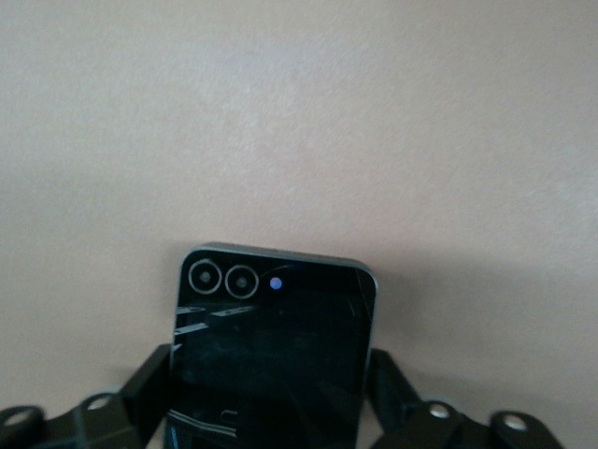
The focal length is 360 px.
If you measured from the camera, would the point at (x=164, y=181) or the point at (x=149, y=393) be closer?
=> point at (x=149, y=393)
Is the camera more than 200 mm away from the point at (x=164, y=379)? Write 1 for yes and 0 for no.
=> 0
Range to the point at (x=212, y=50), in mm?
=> 140
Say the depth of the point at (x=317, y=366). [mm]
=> 128
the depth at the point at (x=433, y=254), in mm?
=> 140
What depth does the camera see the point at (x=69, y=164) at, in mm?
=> 145
